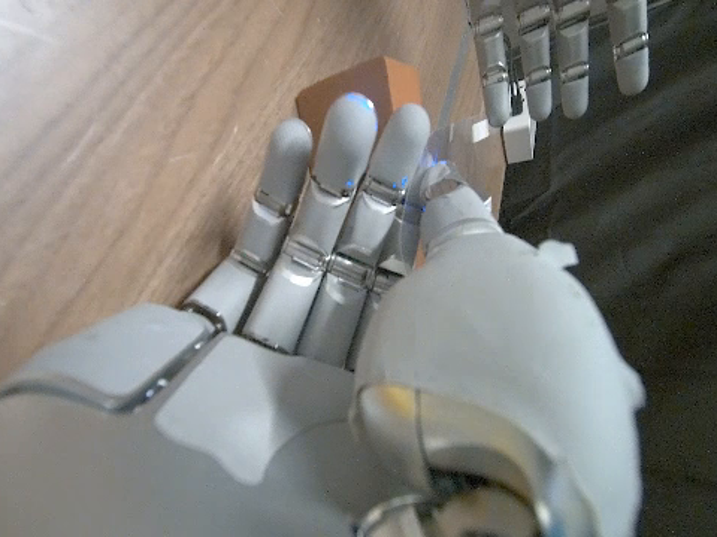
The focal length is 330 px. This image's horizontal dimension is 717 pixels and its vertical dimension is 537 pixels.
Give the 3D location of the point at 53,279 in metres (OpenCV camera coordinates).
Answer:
(-0.083, 0.003, 0.087)

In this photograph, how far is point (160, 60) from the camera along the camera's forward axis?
0.11 metres

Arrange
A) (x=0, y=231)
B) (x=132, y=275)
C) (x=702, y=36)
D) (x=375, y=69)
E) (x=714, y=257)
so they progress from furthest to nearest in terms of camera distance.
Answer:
(x=702, y=36) > (x=714, y=257) > (x=375, y=69) > (x=132, y=275) > (x=0, y=231)

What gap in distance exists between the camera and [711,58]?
0.55m

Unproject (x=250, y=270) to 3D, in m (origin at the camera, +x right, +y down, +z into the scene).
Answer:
(-0.035, 0.001, 0.106)

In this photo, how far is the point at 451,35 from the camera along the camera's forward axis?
1.127ft

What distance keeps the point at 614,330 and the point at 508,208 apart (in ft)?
0.87

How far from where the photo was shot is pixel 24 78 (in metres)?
0.08

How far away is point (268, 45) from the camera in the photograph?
0.15 metres

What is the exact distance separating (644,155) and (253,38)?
63.4 cm

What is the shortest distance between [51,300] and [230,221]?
0.06 m

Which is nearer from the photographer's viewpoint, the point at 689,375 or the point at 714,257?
the point at 689,375

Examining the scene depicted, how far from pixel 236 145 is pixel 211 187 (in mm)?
21

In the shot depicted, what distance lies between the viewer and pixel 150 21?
0.356ft

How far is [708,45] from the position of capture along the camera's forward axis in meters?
0.57

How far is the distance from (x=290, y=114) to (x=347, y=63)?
6.3 cm

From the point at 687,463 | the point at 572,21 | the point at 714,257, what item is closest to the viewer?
the point at 572,21

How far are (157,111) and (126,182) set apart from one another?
0.03 meters

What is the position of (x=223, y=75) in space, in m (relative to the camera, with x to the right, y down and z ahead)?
(-0.053, -0.070, 0.130)

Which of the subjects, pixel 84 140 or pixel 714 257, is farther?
pixel 714 257

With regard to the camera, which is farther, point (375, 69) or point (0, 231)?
point (375, 69)

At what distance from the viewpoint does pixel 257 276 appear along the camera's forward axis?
10.7 cm

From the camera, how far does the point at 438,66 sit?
1.026ft
